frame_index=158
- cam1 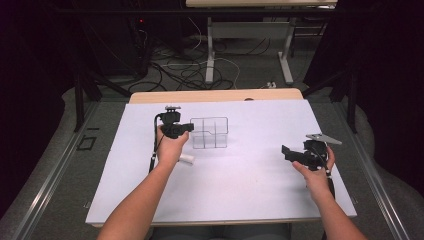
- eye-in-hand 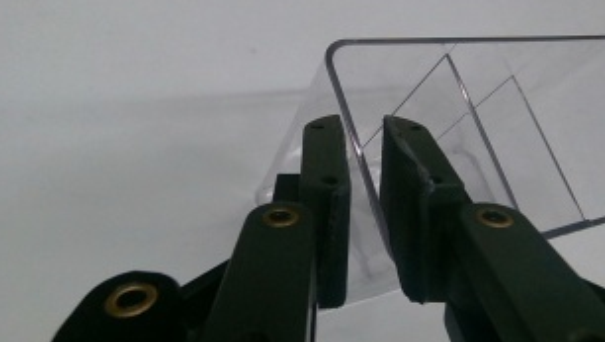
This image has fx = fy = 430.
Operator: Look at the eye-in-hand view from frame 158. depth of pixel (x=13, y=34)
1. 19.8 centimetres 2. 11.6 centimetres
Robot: 1
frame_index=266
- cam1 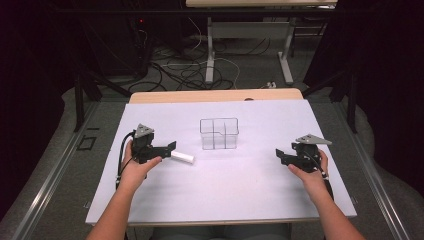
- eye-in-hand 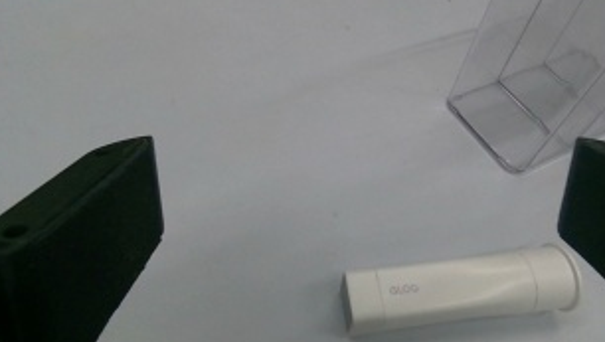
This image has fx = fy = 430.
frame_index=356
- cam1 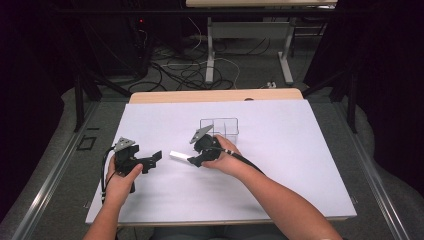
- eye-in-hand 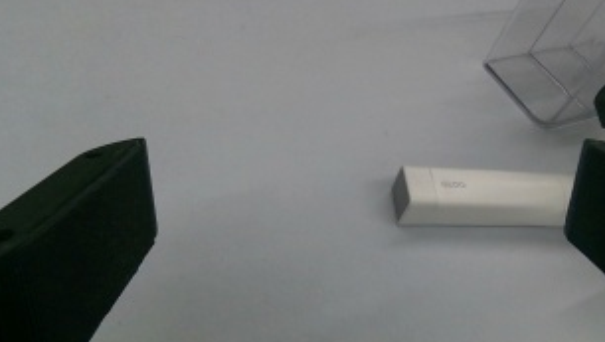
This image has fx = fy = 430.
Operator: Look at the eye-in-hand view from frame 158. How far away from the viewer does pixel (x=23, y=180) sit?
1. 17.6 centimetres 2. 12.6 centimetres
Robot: 1
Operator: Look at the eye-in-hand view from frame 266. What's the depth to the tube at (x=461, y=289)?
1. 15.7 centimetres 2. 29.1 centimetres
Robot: 1
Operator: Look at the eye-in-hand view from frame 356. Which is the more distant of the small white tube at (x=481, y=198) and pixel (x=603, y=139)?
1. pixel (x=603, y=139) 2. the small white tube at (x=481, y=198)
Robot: 1
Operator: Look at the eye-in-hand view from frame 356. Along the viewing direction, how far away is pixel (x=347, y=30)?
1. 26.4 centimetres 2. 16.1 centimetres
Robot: 1
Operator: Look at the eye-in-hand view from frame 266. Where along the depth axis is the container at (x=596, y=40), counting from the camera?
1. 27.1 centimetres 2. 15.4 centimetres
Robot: 2
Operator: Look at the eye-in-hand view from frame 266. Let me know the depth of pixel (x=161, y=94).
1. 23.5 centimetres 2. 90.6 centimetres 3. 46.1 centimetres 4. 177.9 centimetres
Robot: 1
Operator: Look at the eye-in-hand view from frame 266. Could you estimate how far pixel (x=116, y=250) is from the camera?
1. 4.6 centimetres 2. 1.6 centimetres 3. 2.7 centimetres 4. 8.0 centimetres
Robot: 4
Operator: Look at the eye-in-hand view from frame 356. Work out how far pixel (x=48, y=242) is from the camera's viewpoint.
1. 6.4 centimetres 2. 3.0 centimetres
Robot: 1
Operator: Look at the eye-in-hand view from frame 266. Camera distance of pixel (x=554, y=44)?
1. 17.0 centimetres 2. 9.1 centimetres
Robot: 1
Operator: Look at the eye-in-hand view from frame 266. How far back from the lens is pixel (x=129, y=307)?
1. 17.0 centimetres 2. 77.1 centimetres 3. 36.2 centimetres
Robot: 1
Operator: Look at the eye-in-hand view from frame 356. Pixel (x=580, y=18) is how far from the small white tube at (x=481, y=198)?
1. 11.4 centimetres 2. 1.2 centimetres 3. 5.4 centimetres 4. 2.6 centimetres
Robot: 1
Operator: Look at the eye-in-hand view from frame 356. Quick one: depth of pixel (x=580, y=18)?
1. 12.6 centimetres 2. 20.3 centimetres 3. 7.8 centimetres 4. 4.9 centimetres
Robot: 2
